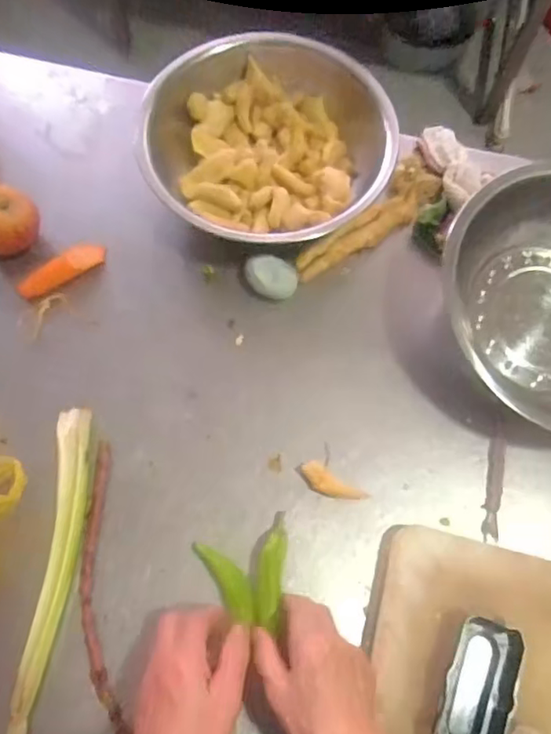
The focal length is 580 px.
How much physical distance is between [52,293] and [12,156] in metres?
0.190

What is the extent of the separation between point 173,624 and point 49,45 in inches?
76.94

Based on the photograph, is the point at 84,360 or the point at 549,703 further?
the point at 84,360

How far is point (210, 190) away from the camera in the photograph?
0.647 m

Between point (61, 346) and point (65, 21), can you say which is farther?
point (65, 21)

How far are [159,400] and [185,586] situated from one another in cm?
18.2

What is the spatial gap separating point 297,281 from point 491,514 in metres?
0.308

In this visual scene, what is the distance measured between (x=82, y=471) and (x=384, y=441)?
0.297m

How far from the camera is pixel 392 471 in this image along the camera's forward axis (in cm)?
57.1

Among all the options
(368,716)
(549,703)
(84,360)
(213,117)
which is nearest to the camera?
(368,716)

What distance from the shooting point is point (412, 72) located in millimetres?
1781

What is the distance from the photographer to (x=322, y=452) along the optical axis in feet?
1.883

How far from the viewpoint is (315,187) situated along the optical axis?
66.0 centimetres

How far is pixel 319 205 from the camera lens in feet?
2.139

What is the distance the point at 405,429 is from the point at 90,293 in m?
0.366

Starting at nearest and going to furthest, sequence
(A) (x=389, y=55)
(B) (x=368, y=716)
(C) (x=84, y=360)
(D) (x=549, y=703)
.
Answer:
(B) (x=368, y=716) < (D) (x=549, y=703) < (C) (x=84, y=360) < (A) (x=389, y=55)

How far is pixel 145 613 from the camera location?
0.521 meters

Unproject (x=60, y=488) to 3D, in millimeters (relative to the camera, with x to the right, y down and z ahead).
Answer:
(-203, 114, 544)

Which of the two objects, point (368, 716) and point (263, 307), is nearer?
point (368, 716)

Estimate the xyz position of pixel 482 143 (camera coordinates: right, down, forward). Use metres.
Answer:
(0.648, -0.699, 1.807)

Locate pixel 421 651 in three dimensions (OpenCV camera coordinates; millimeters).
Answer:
(124, 242, 491)

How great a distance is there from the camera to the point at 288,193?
65.0cm

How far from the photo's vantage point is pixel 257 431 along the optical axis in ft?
1.909
